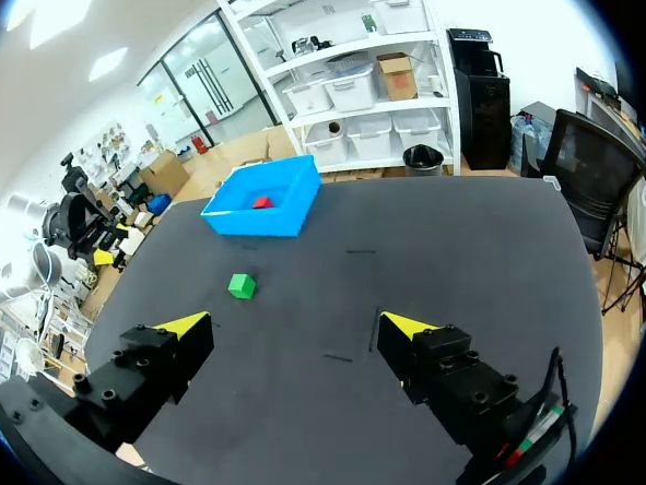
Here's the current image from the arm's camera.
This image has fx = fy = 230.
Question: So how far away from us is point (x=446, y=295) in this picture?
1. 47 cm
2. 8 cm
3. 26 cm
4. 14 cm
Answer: 3

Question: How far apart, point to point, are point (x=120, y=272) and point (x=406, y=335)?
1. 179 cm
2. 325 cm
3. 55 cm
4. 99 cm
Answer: 2

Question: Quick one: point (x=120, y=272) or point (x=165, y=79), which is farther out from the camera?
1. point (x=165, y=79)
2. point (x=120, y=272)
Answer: 1

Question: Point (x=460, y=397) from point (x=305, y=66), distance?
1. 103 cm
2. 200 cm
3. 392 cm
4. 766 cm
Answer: 2

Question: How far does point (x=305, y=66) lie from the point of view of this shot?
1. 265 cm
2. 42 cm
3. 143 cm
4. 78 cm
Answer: 3

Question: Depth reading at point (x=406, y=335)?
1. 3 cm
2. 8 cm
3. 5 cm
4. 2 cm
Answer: 2

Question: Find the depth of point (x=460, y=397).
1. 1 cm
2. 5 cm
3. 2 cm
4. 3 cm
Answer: 2

